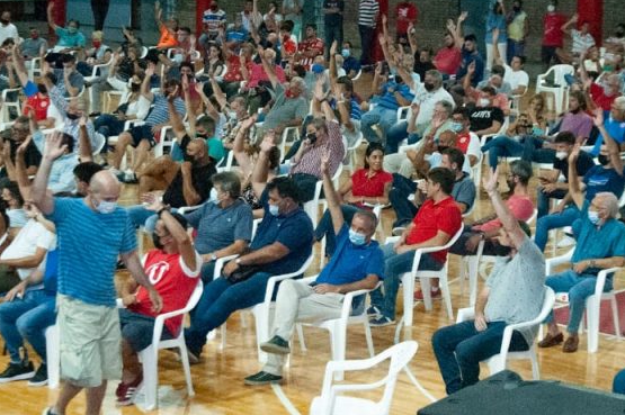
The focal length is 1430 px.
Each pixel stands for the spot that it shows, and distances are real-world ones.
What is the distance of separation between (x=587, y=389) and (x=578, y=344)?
4978 millimetres

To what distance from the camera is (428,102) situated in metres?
14.1

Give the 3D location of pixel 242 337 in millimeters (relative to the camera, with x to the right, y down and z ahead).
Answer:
(-467, 875, 9648)

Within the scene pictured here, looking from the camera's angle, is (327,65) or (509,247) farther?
(327,65)

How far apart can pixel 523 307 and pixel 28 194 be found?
275 cm

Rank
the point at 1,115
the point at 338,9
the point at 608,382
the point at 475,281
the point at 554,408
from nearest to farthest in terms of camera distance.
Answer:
1. the point at 554,408
2. the point at 608,382
3. the point at 475,281
4. the point at 1,115
5. the point at 338,9

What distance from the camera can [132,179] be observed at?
44.9ft

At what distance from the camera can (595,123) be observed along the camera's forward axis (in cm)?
1228

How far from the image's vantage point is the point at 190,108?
13884 millimetres

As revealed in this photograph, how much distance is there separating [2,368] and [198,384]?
1.24m

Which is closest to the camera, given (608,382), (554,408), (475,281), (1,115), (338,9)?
(554,408)

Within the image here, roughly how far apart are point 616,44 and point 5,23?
928cm

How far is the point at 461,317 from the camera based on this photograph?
829 cm

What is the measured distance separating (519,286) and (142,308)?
7.04 ft

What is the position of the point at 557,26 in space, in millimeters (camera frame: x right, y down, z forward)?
(3960, -2923, 22807)

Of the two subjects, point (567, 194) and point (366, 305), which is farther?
point (567, 194)

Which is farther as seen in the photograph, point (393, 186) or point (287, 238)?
point (393, 186)

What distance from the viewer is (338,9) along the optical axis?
24604mm

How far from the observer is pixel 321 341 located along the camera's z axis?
967cm

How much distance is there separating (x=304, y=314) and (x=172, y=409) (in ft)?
3.41

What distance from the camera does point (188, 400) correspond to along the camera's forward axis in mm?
8313

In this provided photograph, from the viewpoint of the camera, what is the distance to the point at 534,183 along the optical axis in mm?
14904

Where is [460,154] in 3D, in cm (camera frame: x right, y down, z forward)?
(108, -39, 1045)
